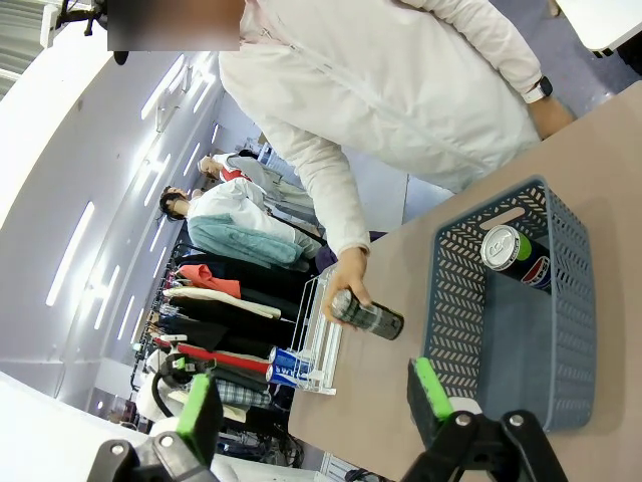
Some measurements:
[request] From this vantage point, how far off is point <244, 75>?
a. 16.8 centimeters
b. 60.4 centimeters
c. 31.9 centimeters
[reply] b
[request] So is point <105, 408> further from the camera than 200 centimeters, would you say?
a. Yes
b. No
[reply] a
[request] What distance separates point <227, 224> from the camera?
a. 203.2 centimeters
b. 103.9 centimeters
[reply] a
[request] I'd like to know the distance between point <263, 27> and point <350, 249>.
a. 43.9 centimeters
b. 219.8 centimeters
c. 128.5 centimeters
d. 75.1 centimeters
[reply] a
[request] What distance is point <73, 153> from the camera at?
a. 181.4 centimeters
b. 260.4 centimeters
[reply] b
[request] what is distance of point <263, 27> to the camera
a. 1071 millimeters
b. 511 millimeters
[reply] b
